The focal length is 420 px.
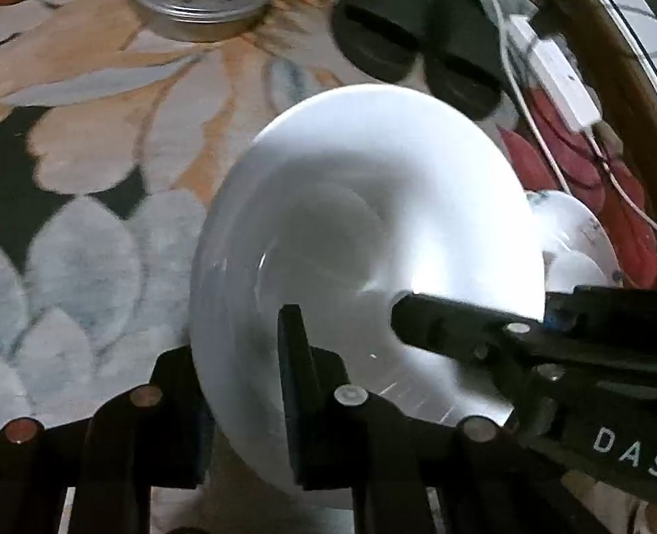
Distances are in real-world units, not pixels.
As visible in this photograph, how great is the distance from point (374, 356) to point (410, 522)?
0.09 m

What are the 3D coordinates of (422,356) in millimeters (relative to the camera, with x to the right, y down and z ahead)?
(35, 33, 148)

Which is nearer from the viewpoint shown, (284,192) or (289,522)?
(284,192)

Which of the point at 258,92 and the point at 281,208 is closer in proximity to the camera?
the point at 281,208

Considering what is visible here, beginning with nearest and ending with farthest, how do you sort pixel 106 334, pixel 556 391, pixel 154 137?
pixel 556 391, pixel 106 334, pixel 154 137

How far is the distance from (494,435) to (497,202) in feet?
0.26

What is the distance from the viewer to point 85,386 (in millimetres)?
228

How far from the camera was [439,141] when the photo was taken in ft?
0.39

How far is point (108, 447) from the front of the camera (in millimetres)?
62

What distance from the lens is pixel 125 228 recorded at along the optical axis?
0.26 metres

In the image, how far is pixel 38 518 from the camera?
0.05 metres

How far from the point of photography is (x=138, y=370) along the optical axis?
244 millimetres

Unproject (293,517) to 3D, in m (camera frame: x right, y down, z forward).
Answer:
(-0.016, 0.178, 0.258)

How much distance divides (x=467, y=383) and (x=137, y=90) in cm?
30.1

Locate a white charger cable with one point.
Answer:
[503,48]

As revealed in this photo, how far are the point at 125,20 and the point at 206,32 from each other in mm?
80

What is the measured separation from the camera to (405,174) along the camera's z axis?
13.2 cm

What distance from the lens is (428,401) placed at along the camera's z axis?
0.456 feet
